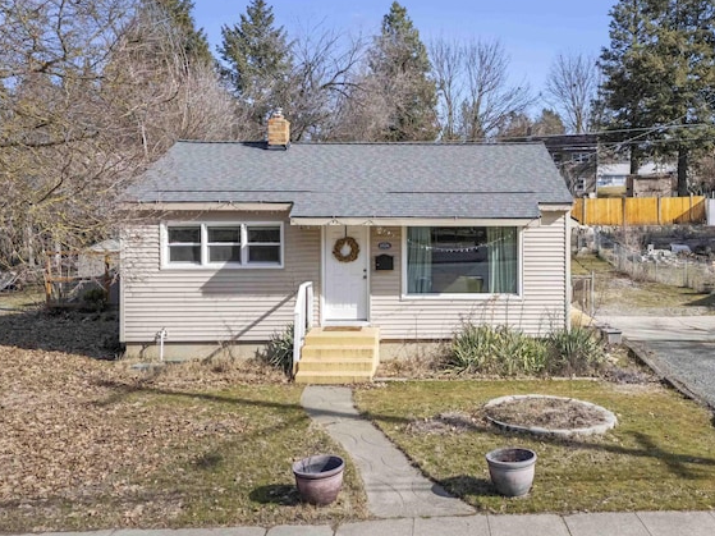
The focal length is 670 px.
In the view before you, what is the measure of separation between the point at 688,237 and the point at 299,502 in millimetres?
30317

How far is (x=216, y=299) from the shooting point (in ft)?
39.4

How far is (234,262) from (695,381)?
7.81 meters

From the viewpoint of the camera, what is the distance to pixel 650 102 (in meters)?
39.5

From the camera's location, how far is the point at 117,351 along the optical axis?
43.3ft

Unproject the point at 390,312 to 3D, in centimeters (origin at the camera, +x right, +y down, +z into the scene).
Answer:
(59, 80, 1195)

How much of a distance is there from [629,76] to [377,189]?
33417 mm

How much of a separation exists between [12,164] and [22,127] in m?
0.43

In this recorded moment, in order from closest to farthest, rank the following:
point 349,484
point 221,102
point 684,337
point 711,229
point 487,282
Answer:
point 349,484
point 487,282
point 684,337
point 221,102
point 711,229

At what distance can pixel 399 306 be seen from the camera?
11.9 meters

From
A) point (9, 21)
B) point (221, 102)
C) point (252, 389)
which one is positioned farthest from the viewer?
point (221, 102)

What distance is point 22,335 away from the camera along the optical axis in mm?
14997

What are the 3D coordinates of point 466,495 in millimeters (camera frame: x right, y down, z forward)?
(916, 1917, 5648)

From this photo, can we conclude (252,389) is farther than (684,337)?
No

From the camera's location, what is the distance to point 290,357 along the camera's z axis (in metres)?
11.3

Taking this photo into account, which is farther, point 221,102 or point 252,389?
point 221,102

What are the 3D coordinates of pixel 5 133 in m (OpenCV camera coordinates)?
(-3.71, -1.42, 7.20)

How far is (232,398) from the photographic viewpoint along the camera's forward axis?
9481 mm

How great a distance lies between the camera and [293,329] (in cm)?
1141

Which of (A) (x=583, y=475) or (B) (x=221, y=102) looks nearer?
(A) (x=583, y=475)

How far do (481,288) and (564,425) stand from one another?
15.7 ft

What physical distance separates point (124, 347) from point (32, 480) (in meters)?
6.47

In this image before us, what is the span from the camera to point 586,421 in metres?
7.47
